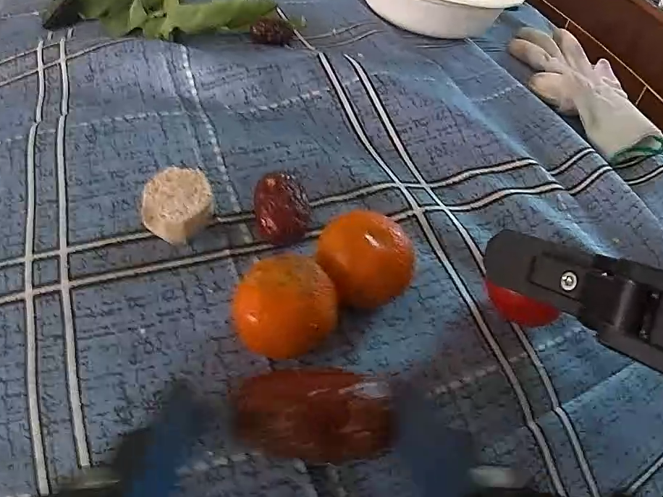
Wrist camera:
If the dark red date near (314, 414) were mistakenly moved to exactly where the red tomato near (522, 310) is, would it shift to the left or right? right
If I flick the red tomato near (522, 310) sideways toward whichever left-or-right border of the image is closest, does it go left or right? right
